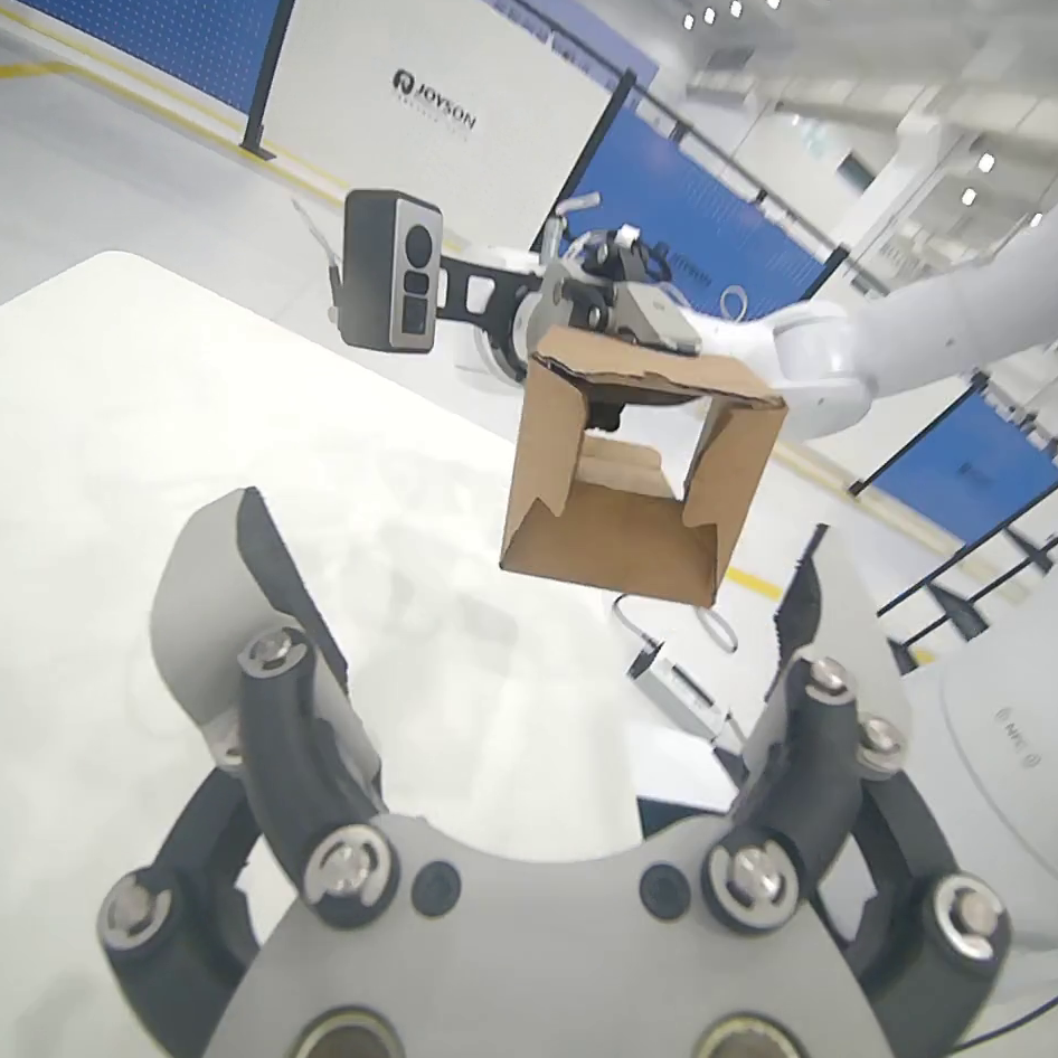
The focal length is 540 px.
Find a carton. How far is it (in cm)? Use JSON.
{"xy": [593, 509], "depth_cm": 19.4}
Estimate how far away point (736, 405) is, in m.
0.16
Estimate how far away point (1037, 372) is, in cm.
422.8
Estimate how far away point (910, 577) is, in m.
3.30
